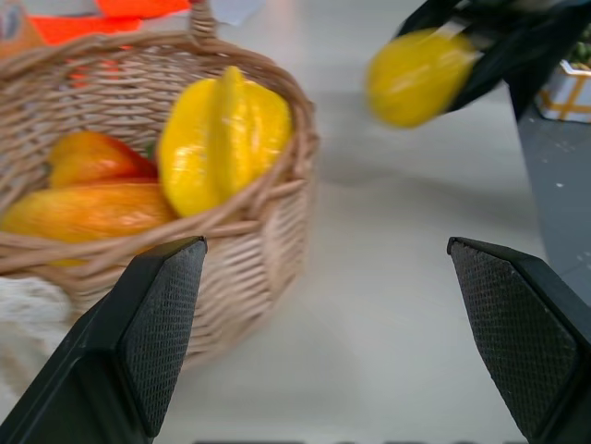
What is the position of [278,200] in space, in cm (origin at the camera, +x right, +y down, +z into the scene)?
(-0.7, -1.0, 15.8)

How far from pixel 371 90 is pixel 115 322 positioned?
0.596ft

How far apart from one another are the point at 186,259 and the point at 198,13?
19.4cm

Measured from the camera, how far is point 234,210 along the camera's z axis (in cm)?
14.0

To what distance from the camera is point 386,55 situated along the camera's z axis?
19.7 cm

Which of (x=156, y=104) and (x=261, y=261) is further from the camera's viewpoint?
(x=156, y=104)

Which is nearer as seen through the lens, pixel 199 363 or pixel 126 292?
pixel 126 292

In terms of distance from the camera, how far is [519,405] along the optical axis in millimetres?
71

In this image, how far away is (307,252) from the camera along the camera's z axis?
24.2 cm

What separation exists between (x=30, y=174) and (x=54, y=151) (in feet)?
0.066

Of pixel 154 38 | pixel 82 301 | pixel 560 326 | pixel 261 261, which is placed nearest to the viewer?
pixel 560 326

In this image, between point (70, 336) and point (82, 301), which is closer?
point (70, 336)

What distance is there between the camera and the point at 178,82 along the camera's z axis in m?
0.258

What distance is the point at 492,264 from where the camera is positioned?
8.2 centimetres

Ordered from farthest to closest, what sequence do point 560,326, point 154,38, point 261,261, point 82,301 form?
point 154,38 > point 261,261 > point 82,301 > point 560,326

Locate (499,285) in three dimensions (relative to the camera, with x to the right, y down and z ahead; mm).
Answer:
(44, 13, 79)

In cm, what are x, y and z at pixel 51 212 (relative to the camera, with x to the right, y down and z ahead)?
(-12.2, -0.6, 18.1)

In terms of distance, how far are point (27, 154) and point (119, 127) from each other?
6.4 centimetres

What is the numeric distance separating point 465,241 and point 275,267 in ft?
0.354

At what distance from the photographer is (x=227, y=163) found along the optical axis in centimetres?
16.1

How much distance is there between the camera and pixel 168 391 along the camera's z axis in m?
0.075

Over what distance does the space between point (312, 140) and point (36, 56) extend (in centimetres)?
17.2

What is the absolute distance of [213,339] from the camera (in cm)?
18.5
